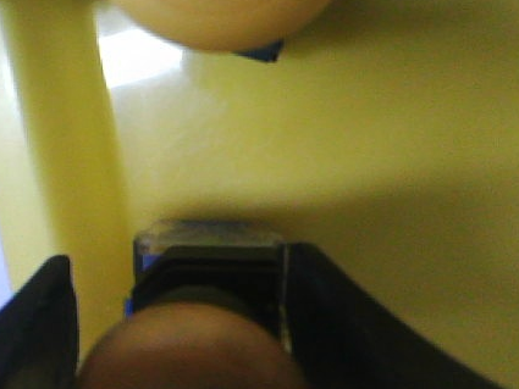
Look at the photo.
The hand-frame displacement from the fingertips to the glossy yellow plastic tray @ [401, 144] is 2.1 in to the right, 0.5 in up and 1.8 in forward.
